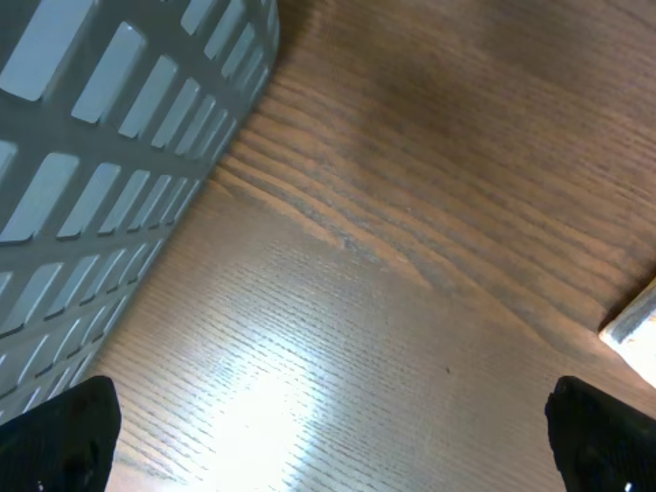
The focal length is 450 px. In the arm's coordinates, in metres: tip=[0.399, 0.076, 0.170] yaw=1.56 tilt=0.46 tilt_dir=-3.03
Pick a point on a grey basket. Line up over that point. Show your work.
Grey basket: at (71, 101)
Spot straight below the gripper: (343, 301)
Offset right in the image ≈ -0.061 m
Offset up in the image ≈ 0.066 m
Image right, in the arm's axes = (cos(yaw), sin(yaw)) = (cos(1.56), sin(1.56)) = (0.011, 1.000)
Image up, in the arm's axes = (-sin(yaw), cos(yaw)) = (-1.000, 0.011)
Move = offset right × image right + offset up × image up = -0.061 × (0.011, 1.000) + 0.066 × (-1.000, 0.011) = (-0.067, -0.060) m
Goal = tip + move = (0.399, 0.076) + (-0.067, -0.060) = (0.332, 0.016) m
Length of the move = √((-0.067)² + (-0.060)²) = 0.090 m
Lined up before the move (within 0.02 m)? 0.090 ≥ 0.02, so no
